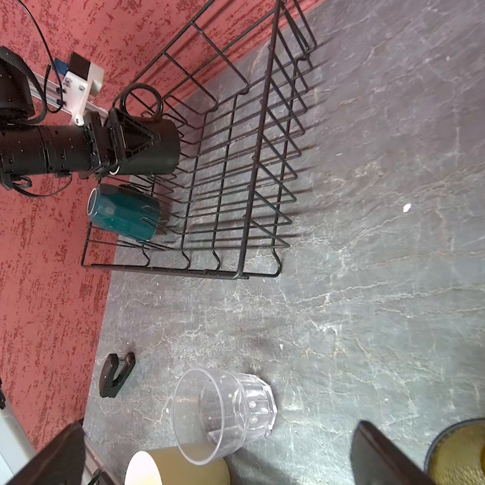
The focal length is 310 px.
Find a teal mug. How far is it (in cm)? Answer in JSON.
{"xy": [124, 213], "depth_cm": 53.5}
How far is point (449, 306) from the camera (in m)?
0.243
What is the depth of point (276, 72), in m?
0.446
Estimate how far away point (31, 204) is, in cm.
72.1
